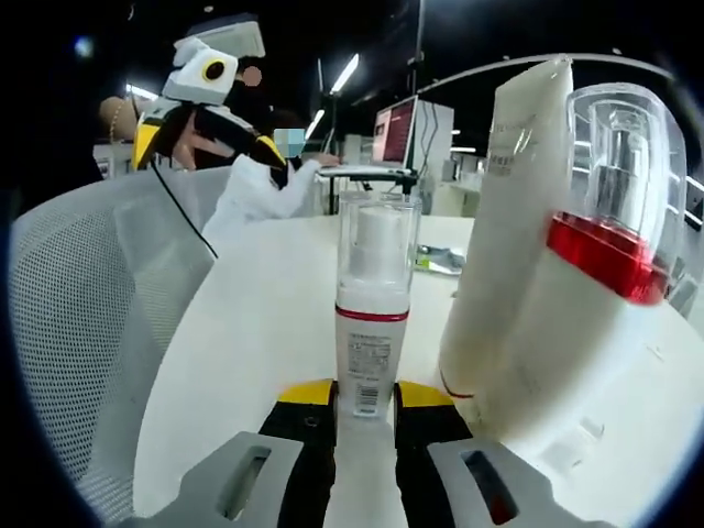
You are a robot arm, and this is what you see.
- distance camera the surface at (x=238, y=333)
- 18.0 cm.
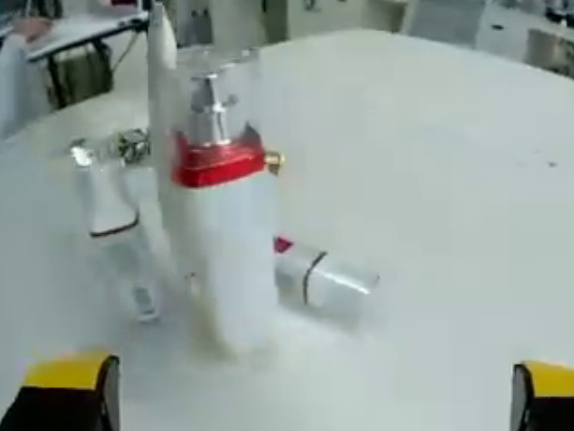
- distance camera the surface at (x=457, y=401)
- 18.1 cm.
